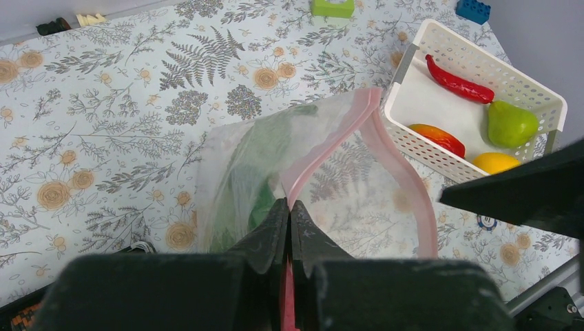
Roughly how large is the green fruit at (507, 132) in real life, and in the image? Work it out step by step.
Actual span ≈ 7.4 cm
Edges: (502, 147), (517, 107)
Span in pixels = √((517 - 502)² + (147 - 107)²) = 43 px
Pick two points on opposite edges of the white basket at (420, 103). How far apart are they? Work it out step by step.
Actual span ≈ 21.7 cm
Edges: (436, 170), (501, 61)
Span in pixels = √((501 - 436)² + (170 - 61)²) = 127 px
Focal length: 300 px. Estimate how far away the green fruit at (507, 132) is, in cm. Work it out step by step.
Depth = focal length · actual span / span in pixels = 300 · 7.4 / 43 = 51.6 cm
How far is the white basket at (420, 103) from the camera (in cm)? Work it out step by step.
Depth = focal length · actual span / span in pixels = 300 · 21.7 / 127 = 51.3 cm
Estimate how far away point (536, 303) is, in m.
0.51
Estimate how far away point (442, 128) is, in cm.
54.5
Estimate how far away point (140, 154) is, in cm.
44.3
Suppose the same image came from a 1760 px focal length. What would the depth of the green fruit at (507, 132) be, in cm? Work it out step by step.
Depth = focal length · actual span / span in pixels = 1760 · 7.4 / 43 = 302.9 cm
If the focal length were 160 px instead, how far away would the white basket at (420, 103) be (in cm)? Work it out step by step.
Depth = focal length · actual span / span in pixels = 160 · 21.7 / 127 = 27.3 cm
